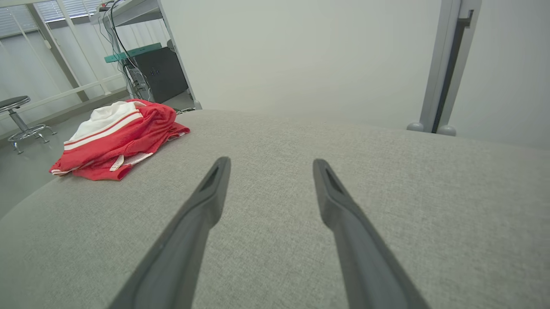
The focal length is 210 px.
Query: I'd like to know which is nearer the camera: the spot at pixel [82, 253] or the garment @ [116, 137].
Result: That would be the spot at pixel [82, 253].
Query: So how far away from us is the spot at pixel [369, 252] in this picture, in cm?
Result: Around 6.1 cm.
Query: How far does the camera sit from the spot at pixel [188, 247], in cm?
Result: The depth is 6.3 cm.
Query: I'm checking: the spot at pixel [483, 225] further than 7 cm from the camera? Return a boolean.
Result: true
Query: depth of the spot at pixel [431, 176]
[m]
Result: Roughly 0.223 m from the viewpoint.
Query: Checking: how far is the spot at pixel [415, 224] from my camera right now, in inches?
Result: 7.0 in or so.
